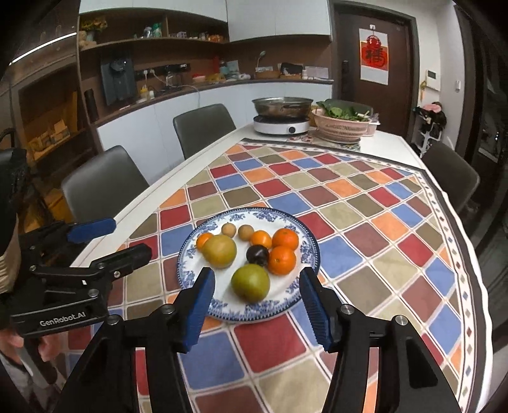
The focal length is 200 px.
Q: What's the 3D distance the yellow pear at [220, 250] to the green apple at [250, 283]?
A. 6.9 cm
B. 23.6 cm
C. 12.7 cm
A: A. 6.9 cm
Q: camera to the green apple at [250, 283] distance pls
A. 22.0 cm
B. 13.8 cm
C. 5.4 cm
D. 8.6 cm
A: A. 22.0 cm
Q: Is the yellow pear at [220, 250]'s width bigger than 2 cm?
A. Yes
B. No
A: A. Yes
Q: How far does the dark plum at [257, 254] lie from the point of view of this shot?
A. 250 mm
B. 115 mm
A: A. 250 mm
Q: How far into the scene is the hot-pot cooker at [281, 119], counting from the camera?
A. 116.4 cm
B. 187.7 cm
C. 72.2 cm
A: C. 72.2 cm
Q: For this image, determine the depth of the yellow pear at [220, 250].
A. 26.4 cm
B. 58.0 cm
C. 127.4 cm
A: A. 26.4 cm
